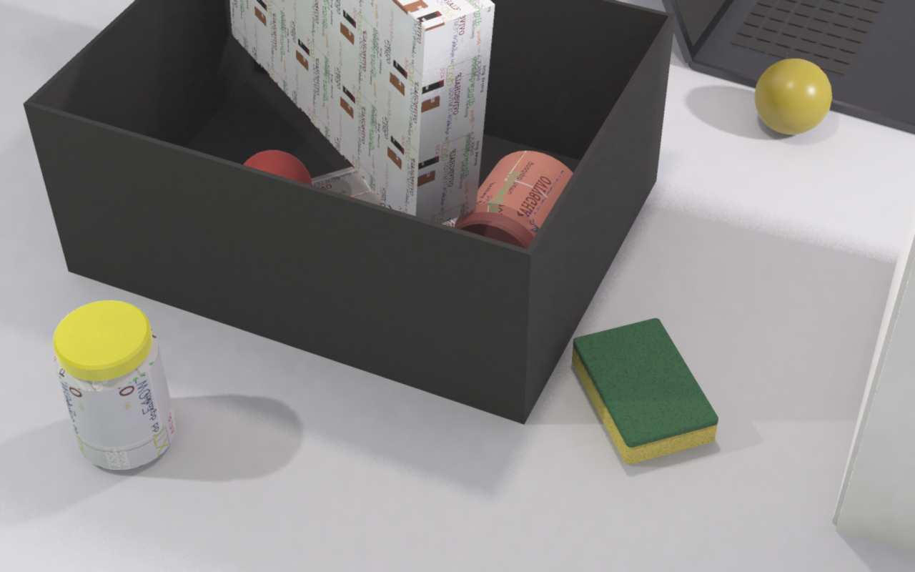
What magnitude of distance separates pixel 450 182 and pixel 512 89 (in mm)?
217

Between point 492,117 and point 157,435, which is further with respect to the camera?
point 492,117

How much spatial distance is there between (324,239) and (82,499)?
0.248m

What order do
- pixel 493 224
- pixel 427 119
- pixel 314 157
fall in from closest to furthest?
pixel 427 119, pixel 493 224, pixel 314 157

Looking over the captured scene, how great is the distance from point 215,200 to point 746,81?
0.551 m

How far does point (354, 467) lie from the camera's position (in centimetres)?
103.6

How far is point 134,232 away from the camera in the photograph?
1.110m

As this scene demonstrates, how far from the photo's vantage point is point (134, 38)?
1167mm

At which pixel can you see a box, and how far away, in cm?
(385, 88), 103.0 cm

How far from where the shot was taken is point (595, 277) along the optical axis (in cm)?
114.5

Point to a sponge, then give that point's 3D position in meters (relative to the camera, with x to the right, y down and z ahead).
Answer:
(643, 390), at (0.134, 0.076, 1.052)

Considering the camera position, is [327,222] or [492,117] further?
[492,117]

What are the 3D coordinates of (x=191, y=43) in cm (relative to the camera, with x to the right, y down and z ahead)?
(-22.8, -20.8, 125.1)

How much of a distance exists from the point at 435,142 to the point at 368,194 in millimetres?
210

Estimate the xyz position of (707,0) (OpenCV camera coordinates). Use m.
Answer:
(0.238, -0.272, 1.389)

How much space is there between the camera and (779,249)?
1195 mm

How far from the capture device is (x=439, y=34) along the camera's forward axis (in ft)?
3.147

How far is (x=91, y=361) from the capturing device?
96.2cm

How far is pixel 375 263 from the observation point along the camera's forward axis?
1015 mm
